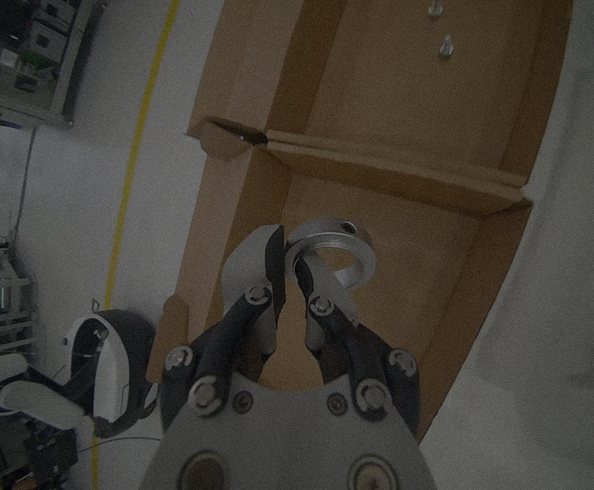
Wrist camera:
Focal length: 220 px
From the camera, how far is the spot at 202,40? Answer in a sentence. The distance between the camera and the spot at 202,40 comes out to 125.8 cm.
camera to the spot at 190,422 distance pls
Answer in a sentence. The spot at 190,422 appears at a camera distance of 5.5 cm.
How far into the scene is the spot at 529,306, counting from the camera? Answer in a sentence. The camera sees the spot at 529,306 at a depth of 18.0 cm.
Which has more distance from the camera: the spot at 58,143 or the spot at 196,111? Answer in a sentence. Between the spot at 58,143 and the spot at 196,111, the one that lies farther from the camera is the spot at 58,143.
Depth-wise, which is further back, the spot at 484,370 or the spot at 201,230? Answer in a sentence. Comparing how far the spot at 484,370 and the spot at 201,230 are from the camera, the farther is the spot at 201,230.
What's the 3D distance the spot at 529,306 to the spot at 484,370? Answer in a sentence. The vector from the spot at 529,306 to the spot at 484,370 has a length of 7.1 cm.
